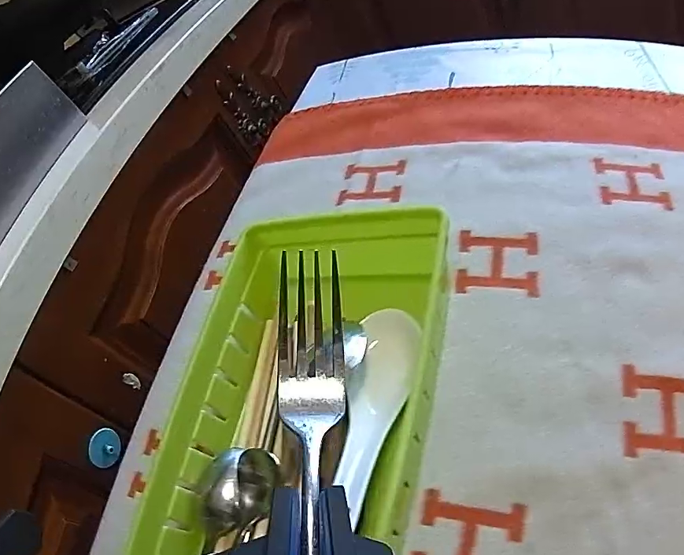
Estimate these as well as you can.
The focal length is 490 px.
Question: The orange-and-white cloth seen at (637,319) to the metal fork seen at (312,398), how far?
Answer: 17.4cm.

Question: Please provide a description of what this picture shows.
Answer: A gripper holds a metal fork above a green tray of cutlery, which rests on a pale cloth with an orange border and an orange letter pattern, beside dark wooden cabinets.

Question: Is the orange-and-white cloth seen at (637,319) nearer than 50cm to the camera or not?
Answer: Yes.

Question: distance from camera to the metal fork seen at (312,398)?
Answer: 14.4cm.

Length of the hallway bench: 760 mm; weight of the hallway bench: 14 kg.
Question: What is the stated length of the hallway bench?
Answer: 760 mm

Question: How far is the surface at (275,310) from where the picture was taken?
Answer: 29.2cm.

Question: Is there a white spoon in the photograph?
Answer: Yes, there is a white spoon.

